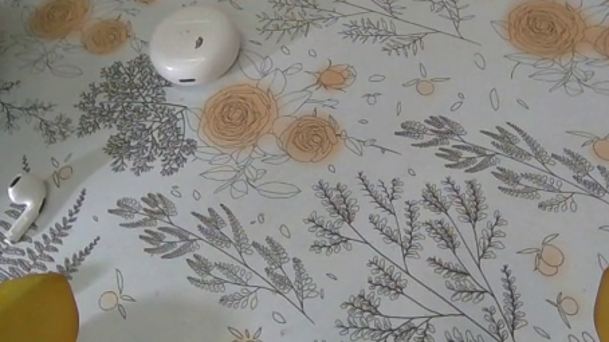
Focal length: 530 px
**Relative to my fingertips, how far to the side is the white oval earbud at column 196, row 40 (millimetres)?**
Left 70 mm.

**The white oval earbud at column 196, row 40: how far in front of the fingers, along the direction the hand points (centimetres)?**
20 cm.

